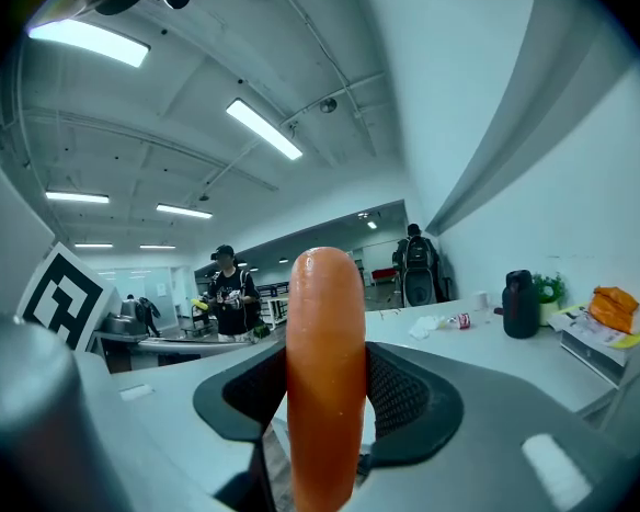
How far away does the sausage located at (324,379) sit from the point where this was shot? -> 76 mm
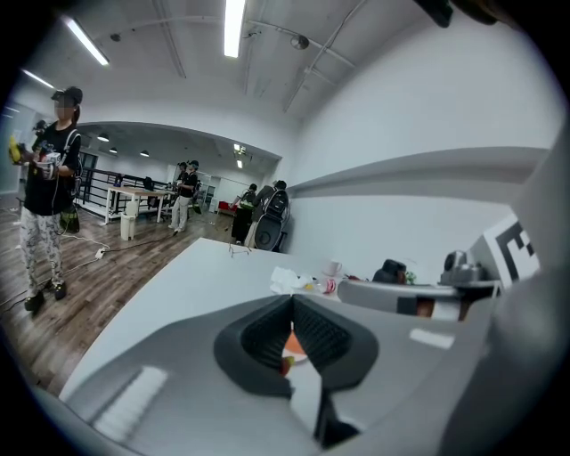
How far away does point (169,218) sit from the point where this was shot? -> 2895 mm
